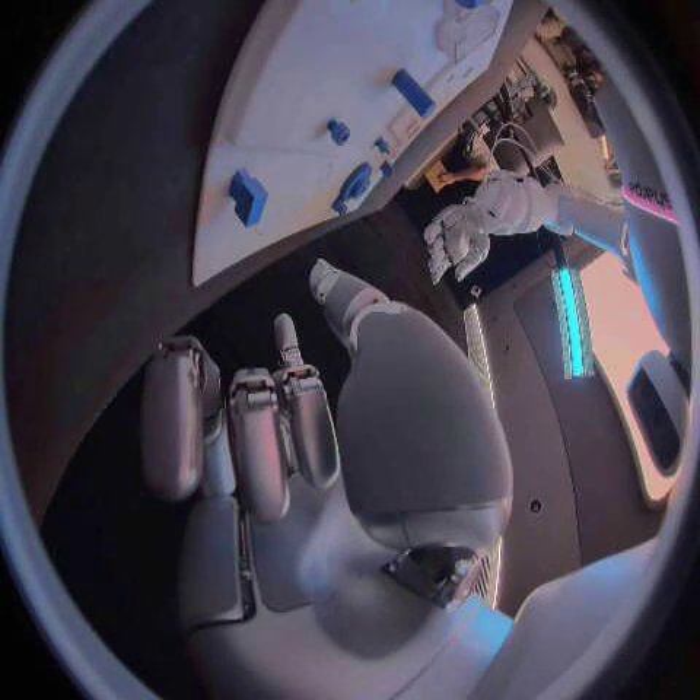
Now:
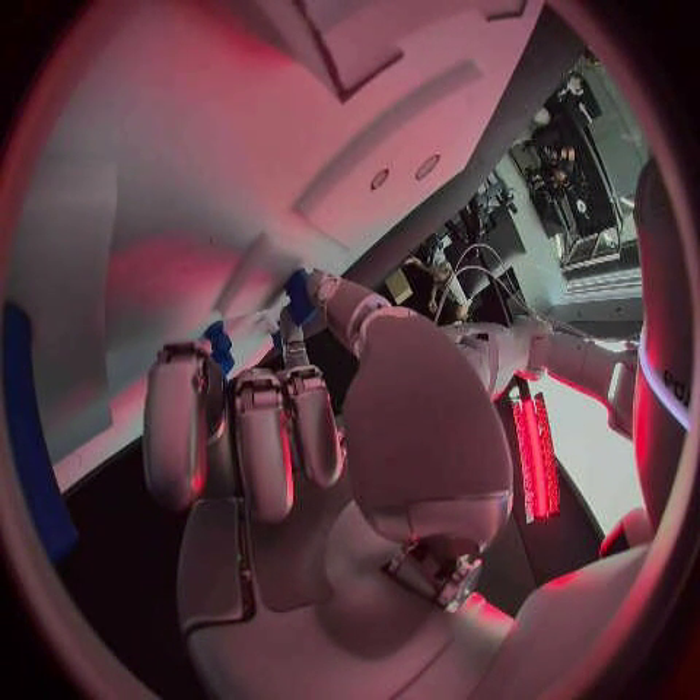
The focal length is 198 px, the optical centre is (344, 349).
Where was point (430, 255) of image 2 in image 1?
[470, 144]
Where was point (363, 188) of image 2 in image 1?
[445, 83]
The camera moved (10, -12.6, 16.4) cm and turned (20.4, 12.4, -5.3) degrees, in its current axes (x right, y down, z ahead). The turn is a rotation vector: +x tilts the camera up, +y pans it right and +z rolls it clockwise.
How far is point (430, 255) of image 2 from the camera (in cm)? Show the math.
Match in image 1: (470, 144)
Lens distortion: too large to triangulate
Estimated depth ~ 121.3 cm
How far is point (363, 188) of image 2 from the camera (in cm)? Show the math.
Match in image 1: (445, 83)
Lens distortion: too large to triangulate
Estimated depth ~ 9.4 cm
